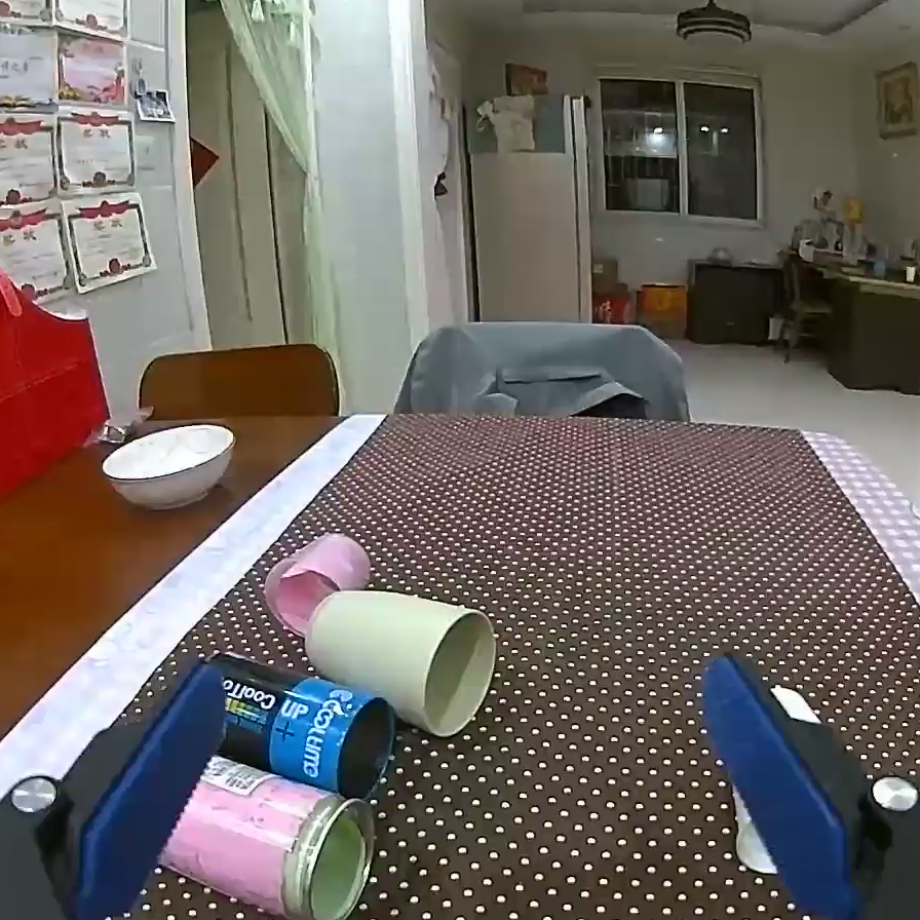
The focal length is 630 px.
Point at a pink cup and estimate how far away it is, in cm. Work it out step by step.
Position in the image: (332, 564)
Opposite edges: (273, 612), (358, 544)
Span in the image = sqrt((358 - 273)^2 + (612 - 544)^2) = 109 px
Real span: about 8.5 cm
Distance from the camera = focal length * real span / span in the image = 630 * 8.5 / 109 = 49.1 cm
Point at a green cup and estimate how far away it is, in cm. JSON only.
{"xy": [412, 652], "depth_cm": 34.4}
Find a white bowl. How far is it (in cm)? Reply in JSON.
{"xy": [144, 481], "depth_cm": 64.3}
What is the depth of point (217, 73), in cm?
194.7
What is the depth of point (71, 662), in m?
0.429
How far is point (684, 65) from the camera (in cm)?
389.8
